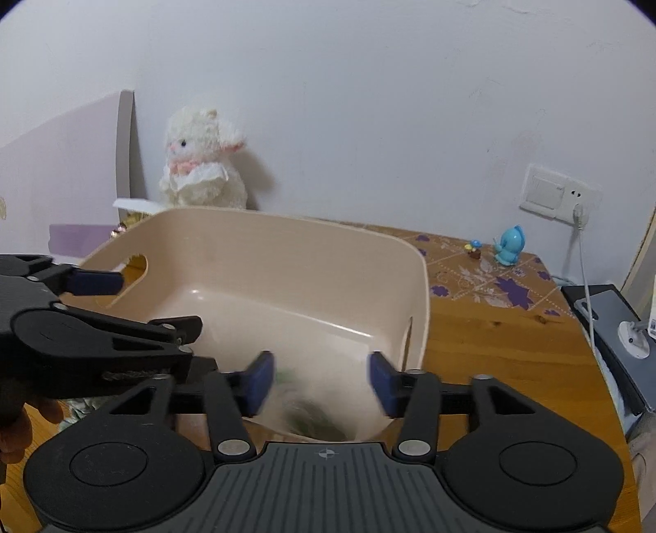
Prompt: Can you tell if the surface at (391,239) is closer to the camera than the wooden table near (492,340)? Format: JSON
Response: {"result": true}

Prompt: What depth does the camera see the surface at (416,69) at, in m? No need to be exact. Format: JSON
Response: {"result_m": 0.38}

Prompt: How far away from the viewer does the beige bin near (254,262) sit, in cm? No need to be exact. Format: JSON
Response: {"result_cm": 34}

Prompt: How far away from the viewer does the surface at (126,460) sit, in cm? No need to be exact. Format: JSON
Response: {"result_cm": 5}

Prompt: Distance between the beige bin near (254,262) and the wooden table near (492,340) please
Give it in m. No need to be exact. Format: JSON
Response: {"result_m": 0.30}

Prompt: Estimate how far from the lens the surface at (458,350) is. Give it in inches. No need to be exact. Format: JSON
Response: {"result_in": 13}

